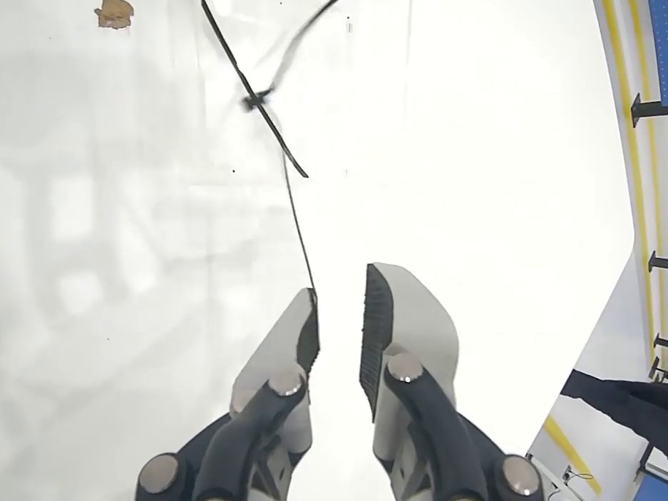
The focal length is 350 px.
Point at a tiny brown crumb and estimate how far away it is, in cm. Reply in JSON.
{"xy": [117, 12], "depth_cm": 12.6}
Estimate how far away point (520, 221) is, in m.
0.316
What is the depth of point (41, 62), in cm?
11.8
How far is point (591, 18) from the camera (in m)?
0.311
